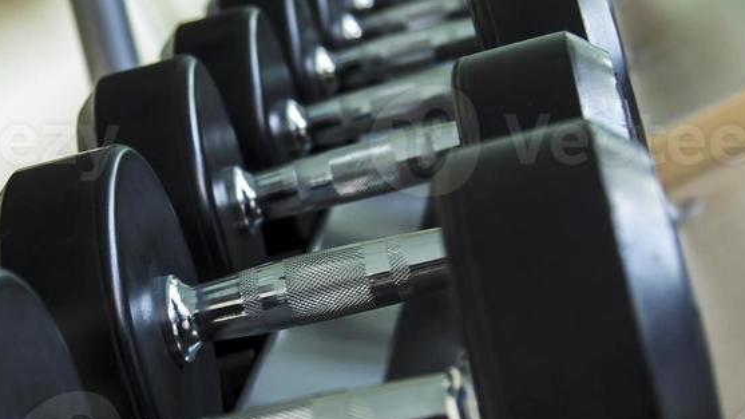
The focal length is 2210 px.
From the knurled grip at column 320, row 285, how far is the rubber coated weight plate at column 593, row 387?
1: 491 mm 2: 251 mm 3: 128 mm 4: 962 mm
2
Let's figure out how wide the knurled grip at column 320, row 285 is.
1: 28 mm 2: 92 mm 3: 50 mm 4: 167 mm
1
